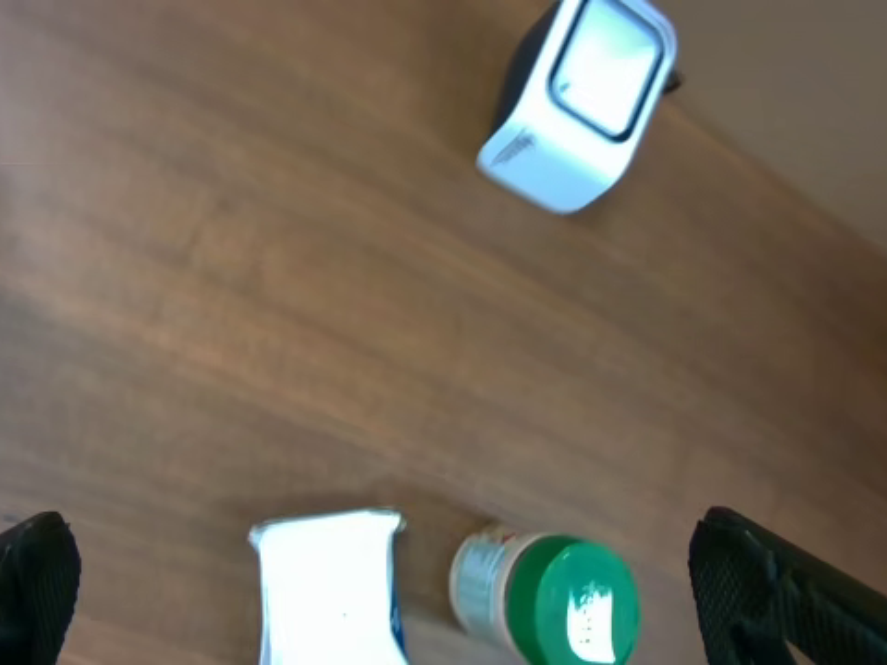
For a straight-on approach to the green-lidded jar, shift the end effector 73 millimetres to the right and 157 millimetres down.
Projected onto the approach axis, the distance from the fingertips to the green-lidded jar comes to 130 millimetres.
